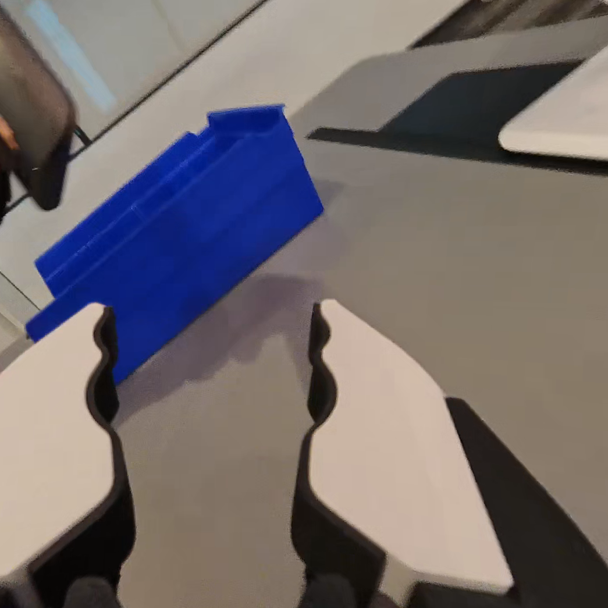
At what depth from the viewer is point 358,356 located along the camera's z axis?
0.11 m

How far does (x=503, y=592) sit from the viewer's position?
0.210 feet

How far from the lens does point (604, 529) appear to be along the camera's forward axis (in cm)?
17.6

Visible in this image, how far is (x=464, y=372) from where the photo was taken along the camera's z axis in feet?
0.82

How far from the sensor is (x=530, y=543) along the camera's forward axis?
0.232 feet

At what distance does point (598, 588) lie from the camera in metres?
0.07

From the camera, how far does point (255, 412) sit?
298 mm

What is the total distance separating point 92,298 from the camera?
366mm

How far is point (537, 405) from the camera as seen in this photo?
22.1cm
